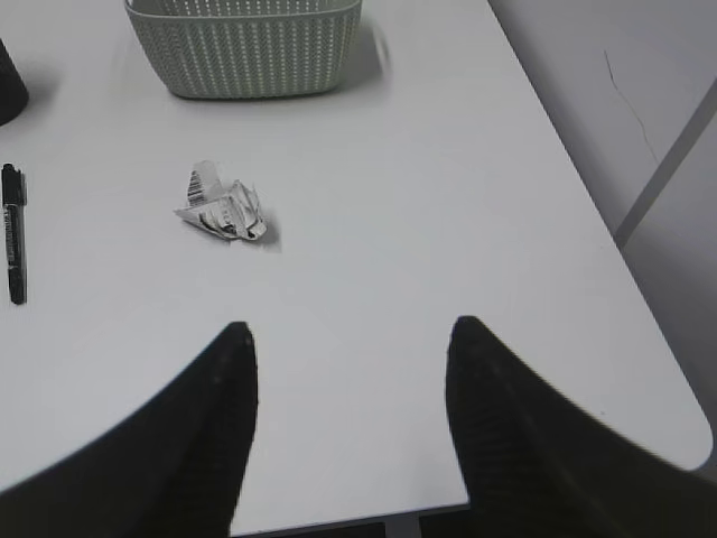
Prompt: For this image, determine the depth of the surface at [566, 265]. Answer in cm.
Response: 42.2cm

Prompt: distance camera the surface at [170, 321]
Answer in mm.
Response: 380mm

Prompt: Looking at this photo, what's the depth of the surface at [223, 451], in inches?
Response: 3.7in

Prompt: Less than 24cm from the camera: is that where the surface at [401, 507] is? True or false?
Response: False

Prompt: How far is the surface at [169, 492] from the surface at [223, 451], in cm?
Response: 2.8cm

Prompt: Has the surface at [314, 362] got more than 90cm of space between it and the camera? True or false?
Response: False

